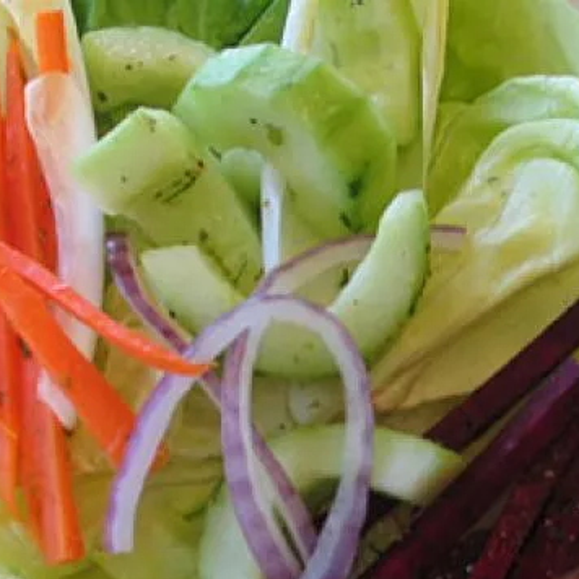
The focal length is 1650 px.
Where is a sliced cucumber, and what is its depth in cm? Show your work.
Position in the image: (353, 304)
Endpoints: (171, 311), (425, 278)
Span in pixels = √((425 - 171)² + (311 - 278)²) = 256 px
Real span ≈ 4.8 cm
Distance = focal length × real span / span in pixels = 1650 × 4.8 / 256 = 30.9 cm
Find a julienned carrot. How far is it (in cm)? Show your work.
Position in the image: (38, 415)
Endpoints: (13, 39), (57, 561)
Span in pixels = √((57 - 13)² + (561 - 39)²) = 524 px
Real span ≈ 9.9 cm
Distance = focal length × real span / span in pixels = 1650 × 9.9 / 524 = 31.2 cm
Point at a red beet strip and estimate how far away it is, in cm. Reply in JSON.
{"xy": [509, 386], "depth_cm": 31.5}
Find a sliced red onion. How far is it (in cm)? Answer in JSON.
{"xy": [355, 452], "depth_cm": 30.0}
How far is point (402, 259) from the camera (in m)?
0.309
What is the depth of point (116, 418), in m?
0.307
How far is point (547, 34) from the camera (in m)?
0.366
